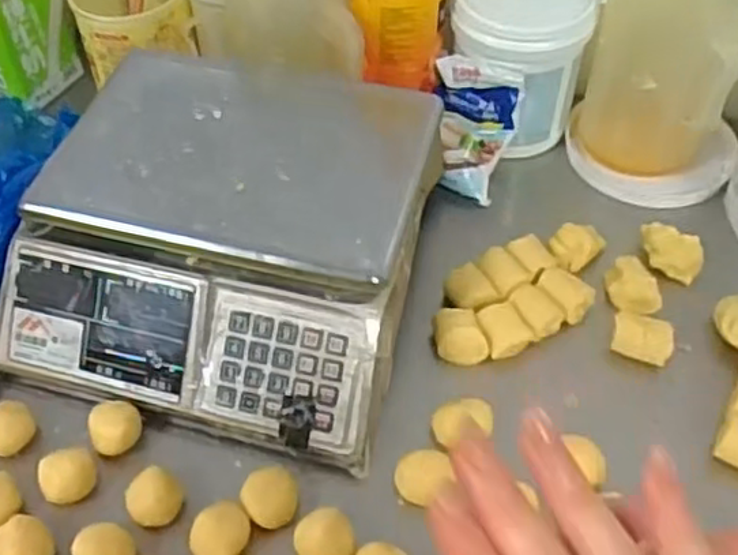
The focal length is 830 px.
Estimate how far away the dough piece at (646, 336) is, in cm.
69.6
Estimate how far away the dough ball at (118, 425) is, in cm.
67.5
